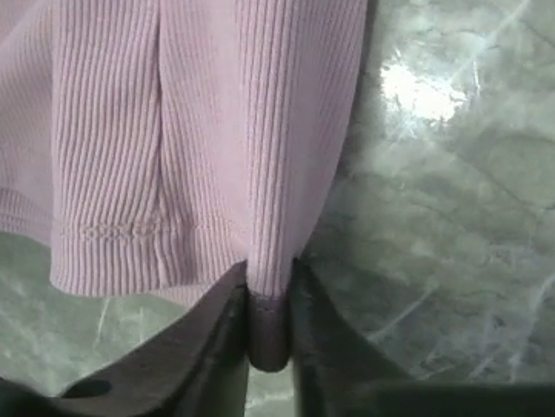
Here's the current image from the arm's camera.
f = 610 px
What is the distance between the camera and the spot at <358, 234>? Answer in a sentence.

The camera is separated from the spot at <358, 234> by 5.4 in.

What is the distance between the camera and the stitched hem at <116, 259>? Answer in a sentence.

The camera is separated from the stitched hem at <116, 259> by 6.1 in.

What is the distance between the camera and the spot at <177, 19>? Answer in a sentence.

The camera is separated from the spot at <177, 19> by 5.4 in.

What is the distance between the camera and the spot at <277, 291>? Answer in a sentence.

The camera is separated from the spot at <277, 291> by 5.4 in.

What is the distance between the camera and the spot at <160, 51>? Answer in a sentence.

The camera is separated from the spot at <160, 51> by 5.5 in.

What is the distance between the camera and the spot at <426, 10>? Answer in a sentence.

The camera is separated from the spot at <426, 10> by 4.5 in.

